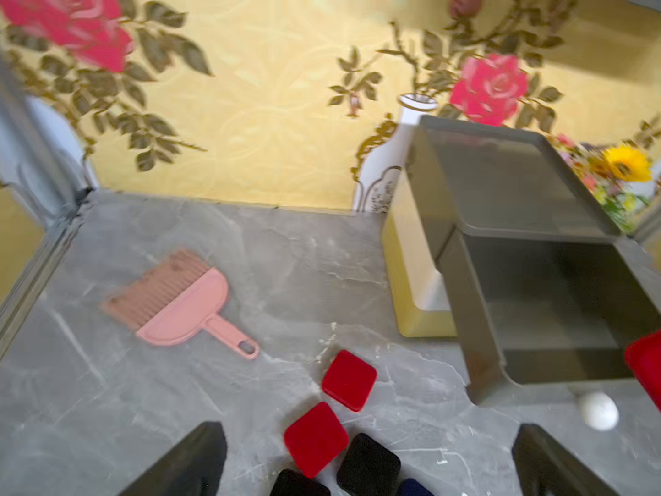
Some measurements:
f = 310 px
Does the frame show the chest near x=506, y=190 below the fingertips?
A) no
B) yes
A
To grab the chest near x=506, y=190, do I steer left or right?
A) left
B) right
B
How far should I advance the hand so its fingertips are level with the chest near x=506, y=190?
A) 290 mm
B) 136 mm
A
